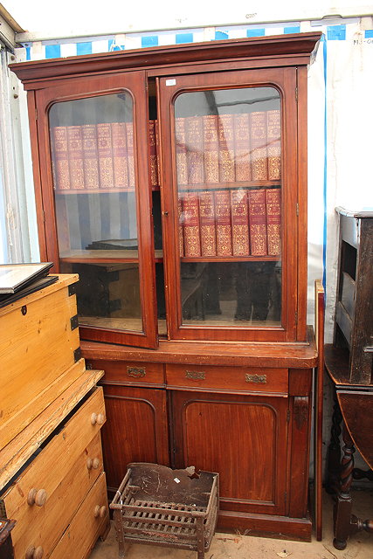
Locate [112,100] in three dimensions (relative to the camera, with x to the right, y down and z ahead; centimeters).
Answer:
(-31, -75, 183)

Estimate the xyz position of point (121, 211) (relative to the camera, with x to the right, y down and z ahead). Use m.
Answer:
(-0.29, -0.30, 1.93)

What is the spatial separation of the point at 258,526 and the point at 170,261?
4.15 ft

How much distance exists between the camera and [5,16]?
213cm

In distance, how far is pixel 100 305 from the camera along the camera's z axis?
2.06 metres

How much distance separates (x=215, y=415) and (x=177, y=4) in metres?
1.92

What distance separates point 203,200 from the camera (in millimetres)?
1891

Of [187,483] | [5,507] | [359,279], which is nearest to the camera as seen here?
[5,507]

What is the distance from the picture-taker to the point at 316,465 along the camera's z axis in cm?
194

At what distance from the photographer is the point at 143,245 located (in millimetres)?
1833

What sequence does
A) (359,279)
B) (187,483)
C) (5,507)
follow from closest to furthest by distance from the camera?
(5,507) < (359,279) < (187,483)

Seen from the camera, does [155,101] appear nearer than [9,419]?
No

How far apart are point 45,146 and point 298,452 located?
5.71 ft

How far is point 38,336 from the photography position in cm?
158

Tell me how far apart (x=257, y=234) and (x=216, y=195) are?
245 millimetres

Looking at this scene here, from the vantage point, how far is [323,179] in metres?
2.15

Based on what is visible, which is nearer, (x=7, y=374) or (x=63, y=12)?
(x=7, y=374)

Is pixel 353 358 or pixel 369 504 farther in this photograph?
pixel 369 504

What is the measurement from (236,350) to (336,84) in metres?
1.35

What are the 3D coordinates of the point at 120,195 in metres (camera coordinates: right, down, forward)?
(-0.29, -0.37, 1.92)

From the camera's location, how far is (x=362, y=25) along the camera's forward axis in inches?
80.3

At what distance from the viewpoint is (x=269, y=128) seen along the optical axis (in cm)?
178

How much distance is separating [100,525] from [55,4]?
7.87 ft
